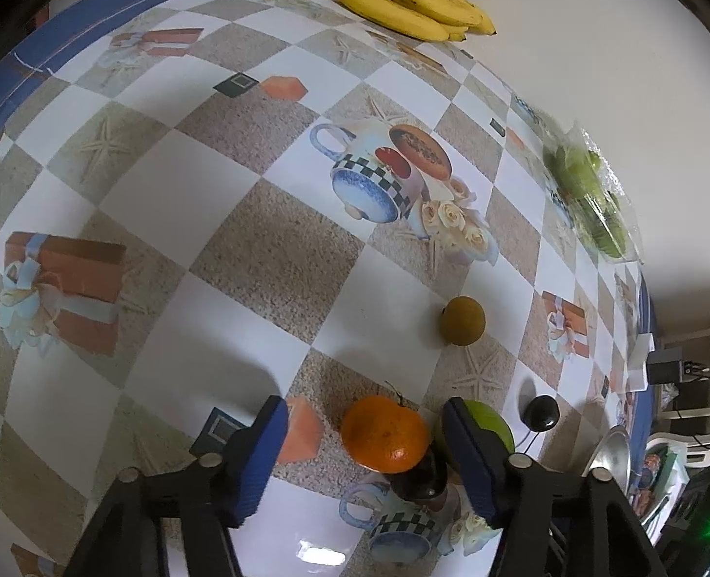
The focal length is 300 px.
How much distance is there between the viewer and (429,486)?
4.57 inches

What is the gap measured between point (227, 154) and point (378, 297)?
0.11 metres

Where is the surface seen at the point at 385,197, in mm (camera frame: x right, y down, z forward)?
(18, -54, 172)

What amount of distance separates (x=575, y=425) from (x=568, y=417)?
0.069 ft

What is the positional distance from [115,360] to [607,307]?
18.35 inches

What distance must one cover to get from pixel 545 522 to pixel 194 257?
15.7 cm

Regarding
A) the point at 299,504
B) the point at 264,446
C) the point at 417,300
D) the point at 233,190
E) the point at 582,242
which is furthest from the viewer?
the point at 582,242

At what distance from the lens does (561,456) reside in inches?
7.57

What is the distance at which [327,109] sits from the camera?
17.4cm

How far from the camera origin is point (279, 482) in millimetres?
111

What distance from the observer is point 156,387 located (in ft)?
0.34

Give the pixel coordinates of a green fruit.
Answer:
[490, 424]

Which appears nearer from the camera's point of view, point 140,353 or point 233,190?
point 140,353

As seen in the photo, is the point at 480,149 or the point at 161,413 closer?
the point at 161,413

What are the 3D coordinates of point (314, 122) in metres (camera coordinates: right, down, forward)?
(-0.026, -0.104, 0.167)

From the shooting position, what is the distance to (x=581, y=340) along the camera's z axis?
0.770ft

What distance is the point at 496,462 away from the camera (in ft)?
0.23

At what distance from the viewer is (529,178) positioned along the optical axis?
10.02 inches

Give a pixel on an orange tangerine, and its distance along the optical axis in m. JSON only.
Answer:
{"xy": [385, 434], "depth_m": 0.106}
